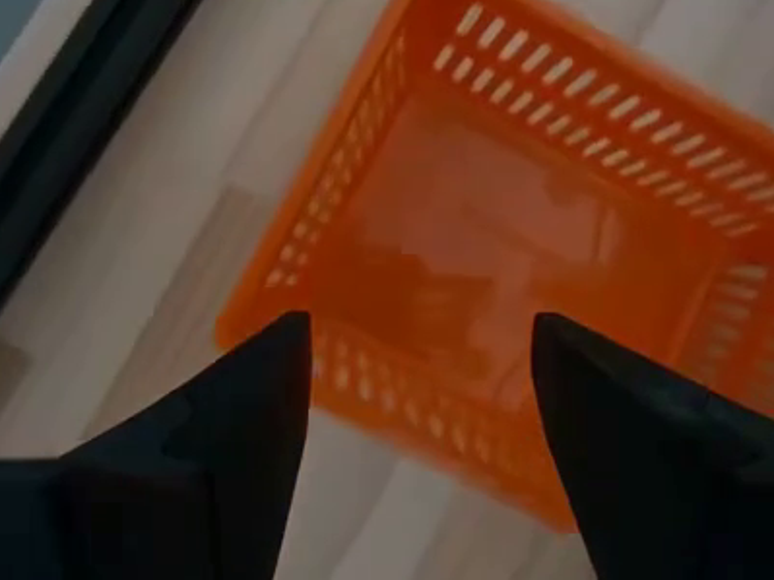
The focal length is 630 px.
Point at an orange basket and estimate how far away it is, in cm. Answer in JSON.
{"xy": [532, 181], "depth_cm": 20.5}
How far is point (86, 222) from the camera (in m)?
0.190
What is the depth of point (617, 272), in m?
0.208
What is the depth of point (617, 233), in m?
0.209
